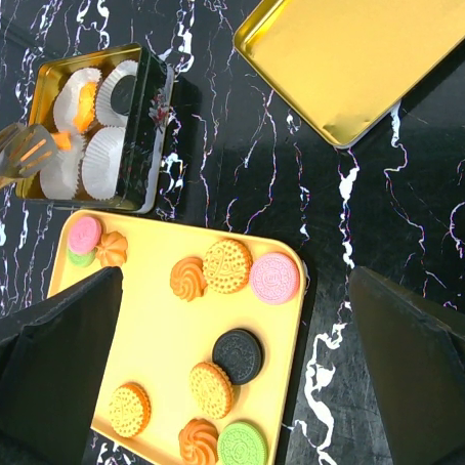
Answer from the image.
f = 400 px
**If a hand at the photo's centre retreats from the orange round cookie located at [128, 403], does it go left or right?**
Right.

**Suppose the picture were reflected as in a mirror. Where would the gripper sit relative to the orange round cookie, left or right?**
Left.

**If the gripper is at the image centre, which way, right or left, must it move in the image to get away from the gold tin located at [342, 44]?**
Left.

